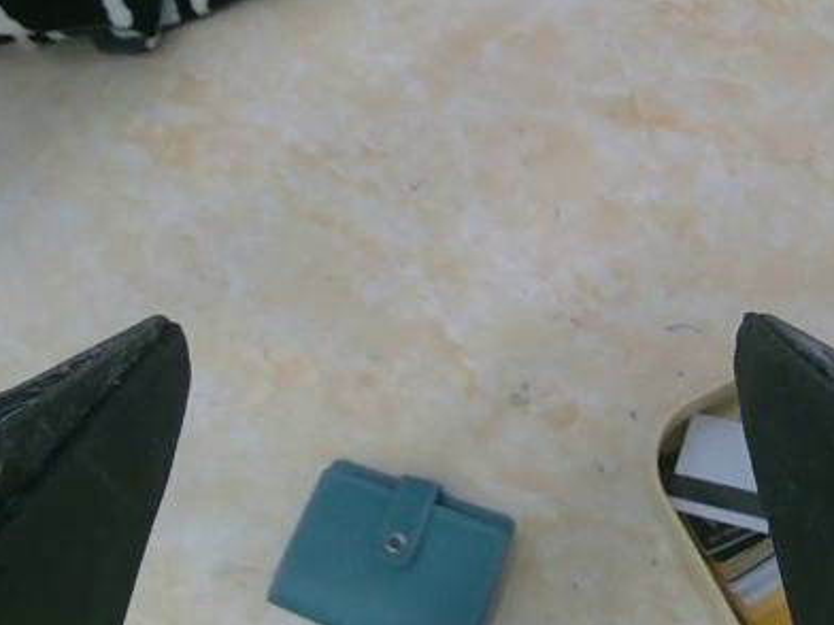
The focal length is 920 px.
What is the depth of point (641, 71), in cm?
61.4
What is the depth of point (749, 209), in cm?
55.3
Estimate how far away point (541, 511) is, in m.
0.478
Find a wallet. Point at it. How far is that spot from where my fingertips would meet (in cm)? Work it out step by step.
Where the fingertips would meet: at (461, 333), depth ≈ 14.9 cm
Wallet: at (388, 577), depth ≈ 45.2 cm
Forward = object depth - fingertip depth = 45.2 - 14.9 = 30.3 cm
Right of the fingertips ≈ -4.4 cm
Down from the fingertips ≈ 16.2 cm
Total distance = √(forward² + right² + down²) = √(30.3² + (-4.4)² + 16.2²) = 34.6 cm
